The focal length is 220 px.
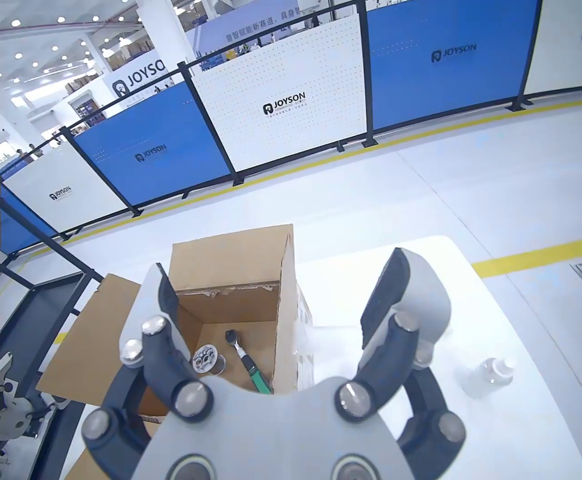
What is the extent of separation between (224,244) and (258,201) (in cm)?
161.2

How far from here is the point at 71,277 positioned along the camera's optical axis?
73.7 cm

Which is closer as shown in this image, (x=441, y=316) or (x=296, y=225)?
(x=441, y=316)

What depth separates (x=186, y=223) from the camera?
2111mm

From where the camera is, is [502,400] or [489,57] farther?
[489,57]

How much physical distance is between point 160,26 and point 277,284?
4.346 meters

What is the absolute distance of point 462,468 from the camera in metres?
0.282

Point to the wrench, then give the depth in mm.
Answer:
(243, 356), 467 mm

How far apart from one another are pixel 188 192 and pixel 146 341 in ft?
8.894

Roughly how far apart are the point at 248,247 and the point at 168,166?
2230 mm

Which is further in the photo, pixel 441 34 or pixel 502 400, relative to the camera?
pixel 441 34

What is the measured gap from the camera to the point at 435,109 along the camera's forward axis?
1.968m

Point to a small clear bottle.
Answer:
(489, 375)

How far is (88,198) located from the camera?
94.37 inches

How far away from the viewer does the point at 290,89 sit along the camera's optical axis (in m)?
1.864

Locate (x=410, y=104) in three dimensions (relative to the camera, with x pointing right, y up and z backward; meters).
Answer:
(1.186, 1.274, -1.941)

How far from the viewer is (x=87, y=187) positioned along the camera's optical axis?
229.9 centimetres

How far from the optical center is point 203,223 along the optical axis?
6.665ft

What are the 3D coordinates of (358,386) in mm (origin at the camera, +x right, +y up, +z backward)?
(21, -40, -60)
